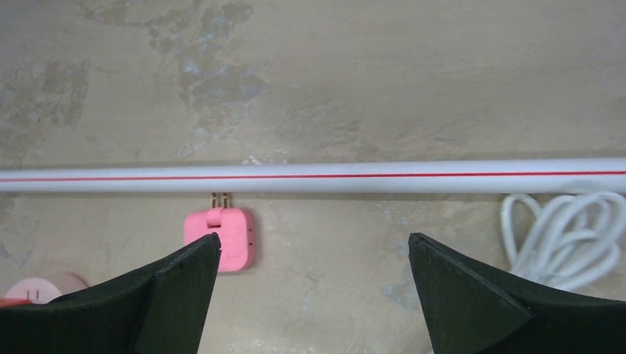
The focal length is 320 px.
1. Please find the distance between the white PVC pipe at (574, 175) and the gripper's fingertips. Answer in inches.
7.5
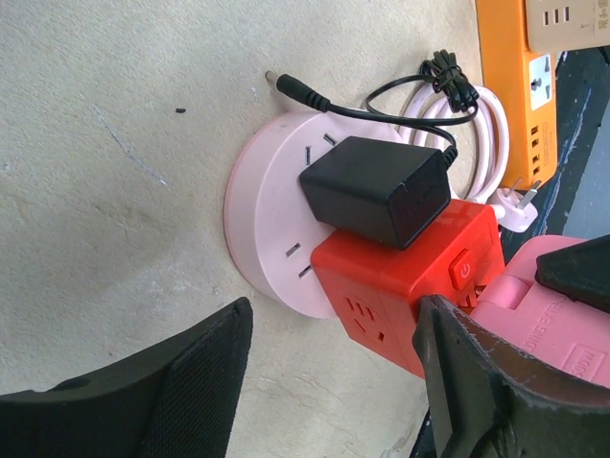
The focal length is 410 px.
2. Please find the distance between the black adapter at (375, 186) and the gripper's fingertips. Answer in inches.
1.7
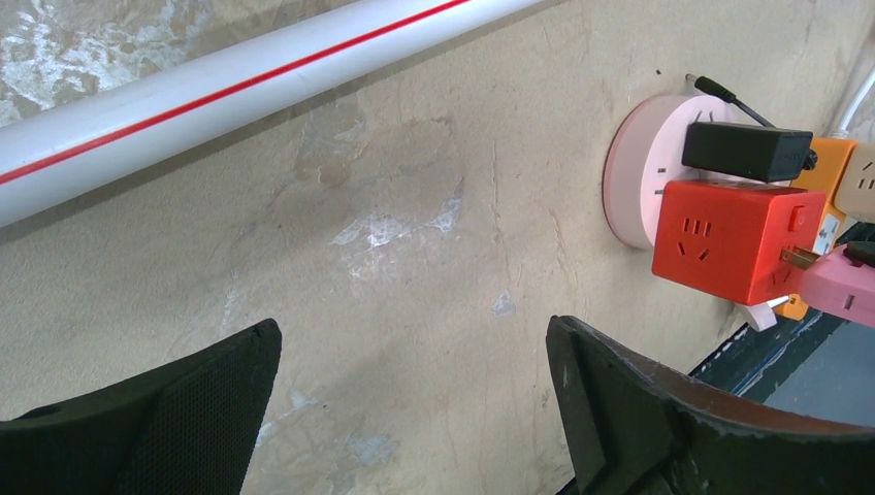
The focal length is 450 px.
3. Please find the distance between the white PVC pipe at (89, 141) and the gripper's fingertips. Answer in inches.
4.5
